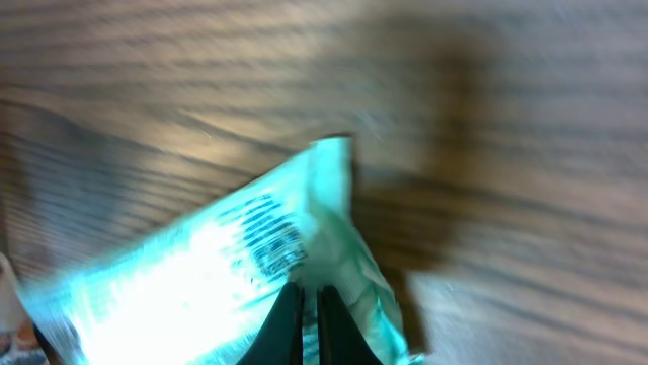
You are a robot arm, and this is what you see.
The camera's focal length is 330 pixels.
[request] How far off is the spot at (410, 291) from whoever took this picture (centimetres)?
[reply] 10.2
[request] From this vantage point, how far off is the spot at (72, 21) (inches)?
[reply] 4.3
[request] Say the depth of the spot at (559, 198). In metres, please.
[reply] 0.082
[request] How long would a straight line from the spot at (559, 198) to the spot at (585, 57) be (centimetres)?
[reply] 3.3
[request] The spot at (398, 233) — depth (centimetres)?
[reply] 9.7
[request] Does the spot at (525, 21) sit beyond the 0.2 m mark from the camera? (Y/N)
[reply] N
